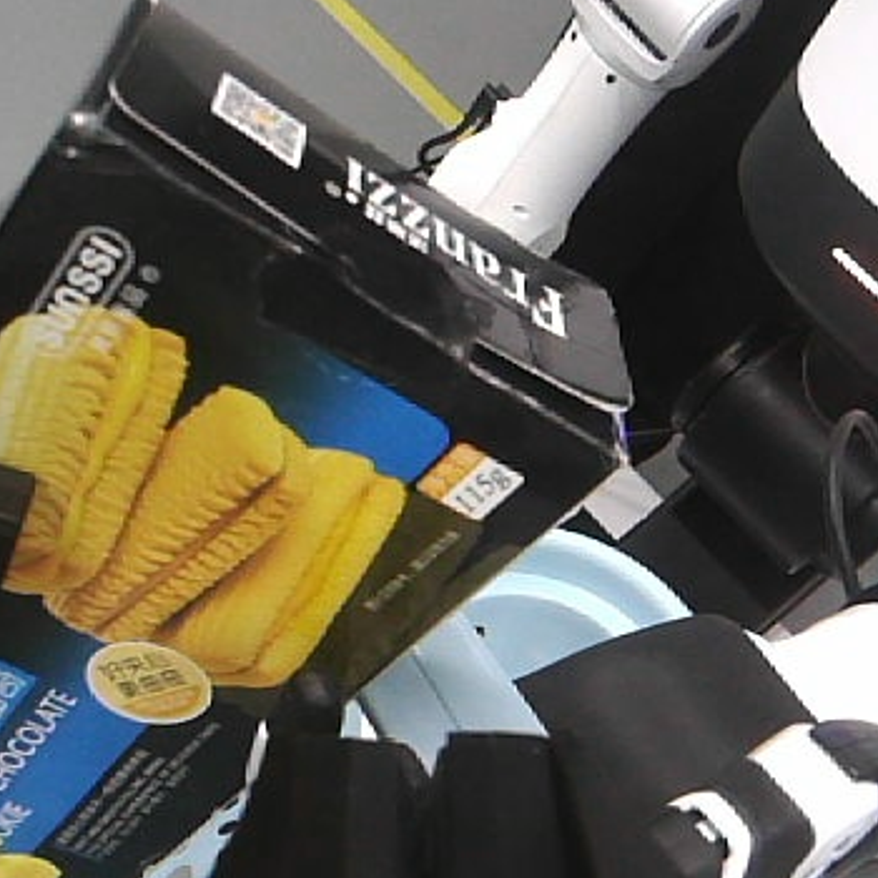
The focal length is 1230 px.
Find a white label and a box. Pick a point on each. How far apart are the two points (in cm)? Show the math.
White label: at (242, 109), depth ≈ 17.5 cm
Box: at (312, 400), depth ≈ 17.2 cm
Gap across the image ≈ 4.2 cm
Depth gap = 17.5 - 17.2 = 0.3 cm
Total distance = √(gap across the image² + depth gap²) = √(4.2² + 0.3²) = 4.2 cm
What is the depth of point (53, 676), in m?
0.217
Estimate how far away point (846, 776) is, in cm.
24.7
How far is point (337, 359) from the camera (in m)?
0.169
